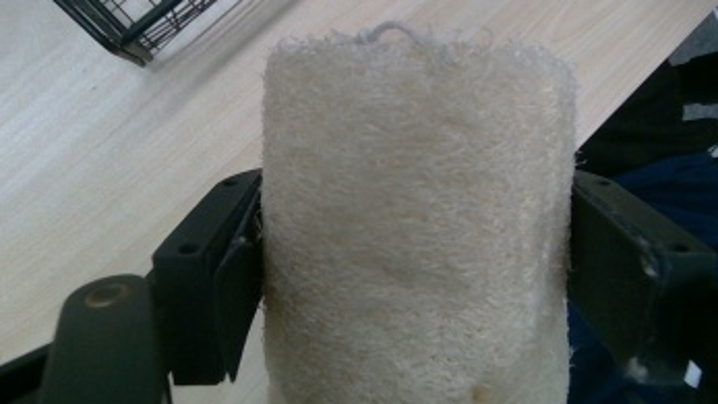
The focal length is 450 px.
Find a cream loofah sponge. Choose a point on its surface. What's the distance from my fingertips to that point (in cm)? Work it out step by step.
Where the fingertips would meet: at (406, 200), depth ≈ 11.4 cm
Cream loofah sponge: at (416, 233), depth ≈ 7.2 cm
Ahead = object depth - fingertip depth = 7.2 - 11.4 = -4.2 cm
Right of the fingertips ≈ -0.2 cm
Down from the fingertips ≈ 0.3 cm
Total distance = sqrt(ahead^2 + right^2 + down^2) = sqrt((-4.2)^2 + (-0.2)^2 + 0.3^2) = 4.2 cm
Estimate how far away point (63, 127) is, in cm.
20.0
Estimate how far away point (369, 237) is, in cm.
7.3
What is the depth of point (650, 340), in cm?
6.8
